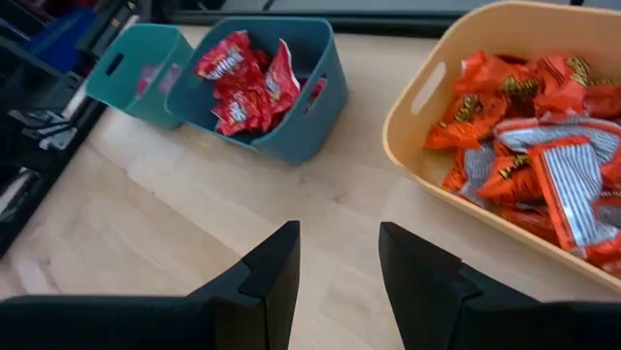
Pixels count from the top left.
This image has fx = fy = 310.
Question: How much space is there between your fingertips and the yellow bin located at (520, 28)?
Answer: 22 cm

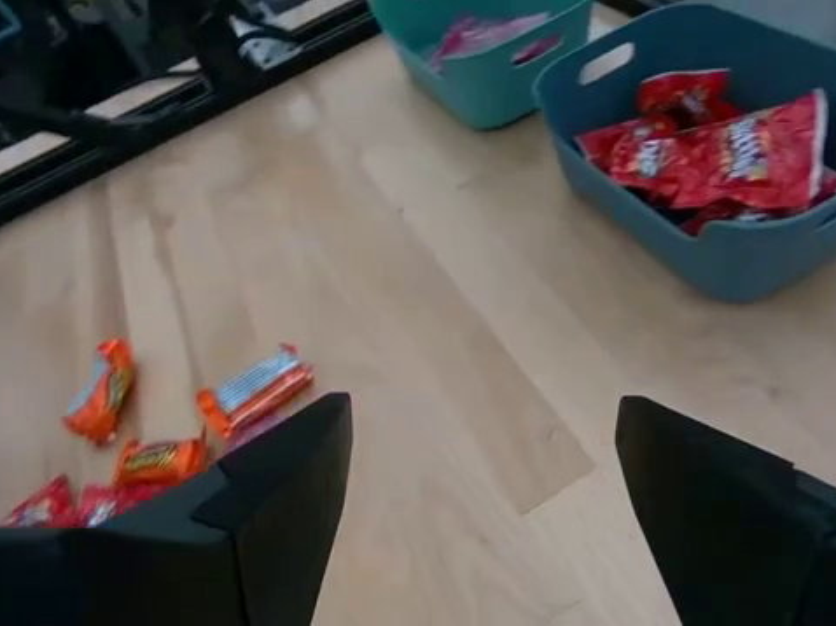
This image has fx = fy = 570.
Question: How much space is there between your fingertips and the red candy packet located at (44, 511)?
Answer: 36 cm

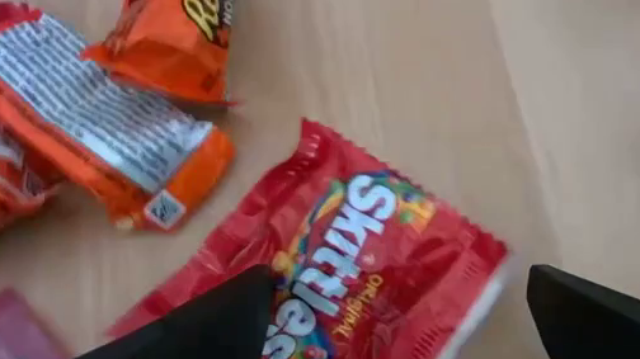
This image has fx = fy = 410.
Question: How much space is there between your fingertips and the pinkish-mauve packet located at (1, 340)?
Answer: 11 cm

